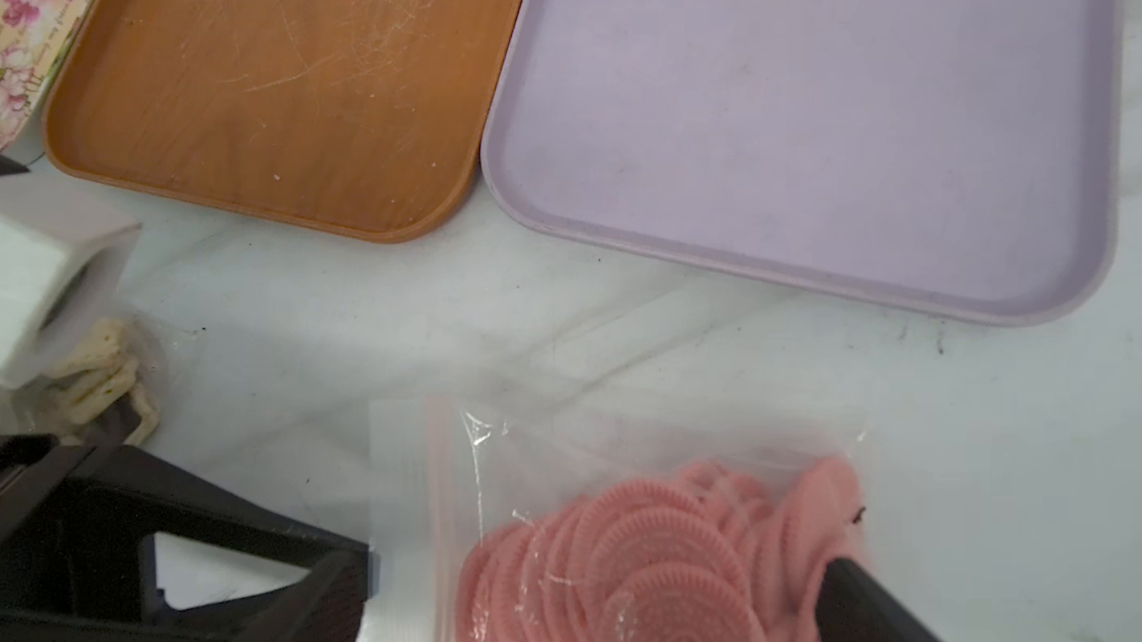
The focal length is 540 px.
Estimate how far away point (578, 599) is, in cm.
14.5
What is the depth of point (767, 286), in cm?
20.1
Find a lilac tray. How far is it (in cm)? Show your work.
Location: (807, 94)
Endpoints: (507, 59), (1117, 77)
Size in the image = √((1117 − 507)² + (77 − 59)²) = 610 px
Physical size ≈ 22.9 cm
Distance = focal length × physical size / size in the image = 540 × 22.9 / 610 = 20.3 cm
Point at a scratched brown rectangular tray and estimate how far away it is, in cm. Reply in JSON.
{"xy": [282, 71], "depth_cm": 25.7}
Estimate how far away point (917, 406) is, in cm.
18.4
